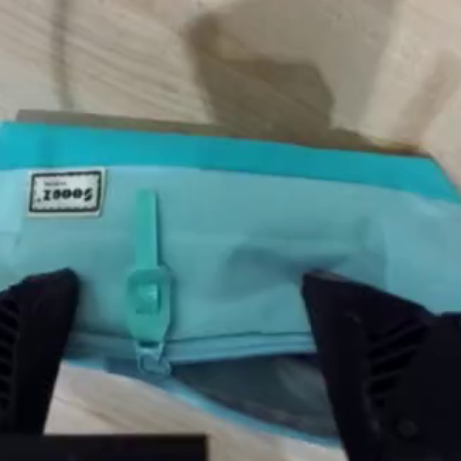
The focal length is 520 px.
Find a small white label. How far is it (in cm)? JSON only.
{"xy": [65, 190], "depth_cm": 21.7}
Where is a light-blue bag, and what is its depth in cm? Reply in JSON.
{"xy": [188, 221], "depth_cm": 20.2}
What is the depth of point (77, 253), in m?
0.216
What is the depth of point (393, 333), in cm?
13.6
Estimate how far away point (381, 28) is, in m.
0.210
